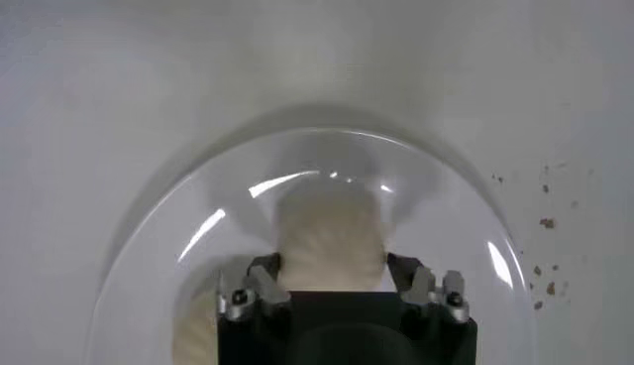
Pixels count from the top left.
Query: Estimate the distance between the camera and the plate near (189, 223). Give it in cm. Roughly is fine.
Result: 22 centimetres
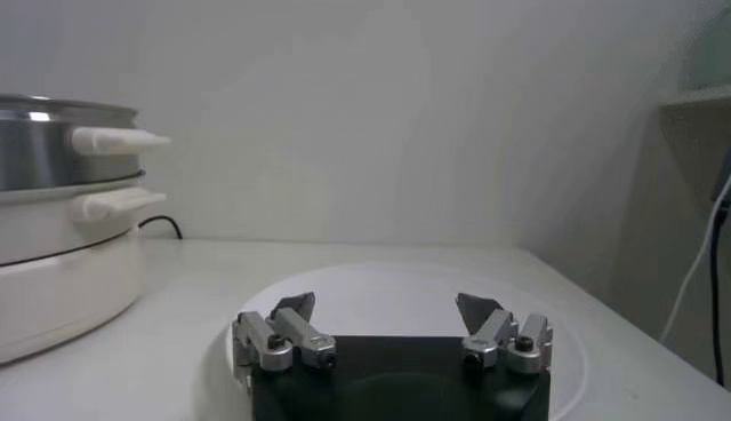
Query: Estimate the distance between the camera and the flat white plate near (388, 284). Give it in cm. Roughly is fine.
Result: 49 centimetres
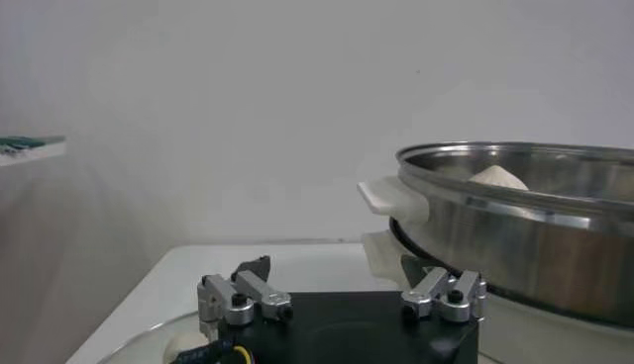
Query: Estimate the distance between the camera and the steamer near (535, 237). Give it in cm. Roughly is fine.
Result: 19 centimetres
